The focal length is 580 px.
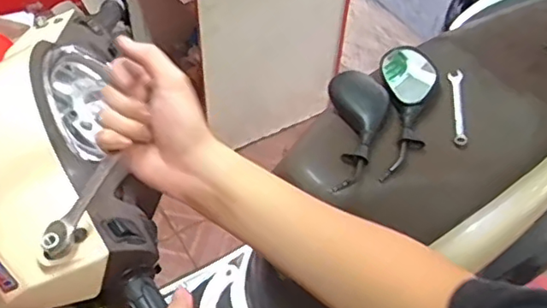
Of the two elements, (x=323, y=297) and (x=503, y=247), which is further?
(x=503, y=247)

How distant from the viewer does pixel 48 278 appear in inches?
18.44

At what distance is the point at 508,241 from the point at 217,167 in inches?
30.61

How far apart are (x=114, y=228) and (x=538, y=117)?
76.5cm

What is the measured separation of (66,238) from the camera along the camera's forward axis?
0.459m

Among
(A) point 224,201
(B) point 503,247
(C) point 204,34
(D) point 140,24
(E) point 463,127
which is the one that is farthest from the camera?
(D) point 140,24

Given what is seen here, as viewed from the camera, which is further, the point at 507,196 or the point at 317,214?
the point at 507,196

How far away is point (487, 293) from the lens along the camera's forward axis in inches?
17.42

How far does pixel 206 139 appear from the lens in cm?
45.5

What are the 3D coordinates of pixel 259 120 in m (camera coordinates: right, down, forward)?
(-0.049, -0.117, 2.002)

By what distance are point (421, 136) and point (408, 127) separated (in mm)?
25

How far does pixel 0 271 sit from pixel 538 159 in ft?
2.768

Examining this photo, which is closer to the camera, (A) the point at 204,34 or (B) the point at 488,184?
(B) the point at 488,184

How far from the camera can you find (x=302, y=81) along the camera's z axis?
76.26 inches

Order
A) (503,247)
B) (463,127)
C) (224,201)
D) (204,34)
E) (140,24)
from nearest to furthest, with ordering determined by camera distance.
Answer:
(224,201)
(463,127)
(503,247)
(204,34)
(140,24)

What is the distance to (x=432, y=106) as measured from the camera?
954 millimetres

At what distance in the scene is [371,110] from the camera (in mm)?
945

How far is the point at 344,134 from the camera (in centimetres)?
93.8

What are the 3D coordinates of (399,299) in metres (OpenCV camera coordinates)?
(0.101, 0.116, 0.463)

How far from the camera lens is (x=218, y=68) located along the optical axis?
1.814 metres

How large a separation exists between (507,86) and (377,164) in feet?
0.937

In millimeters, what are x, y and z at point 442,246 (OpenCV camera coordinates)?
(306, 168, 1046)
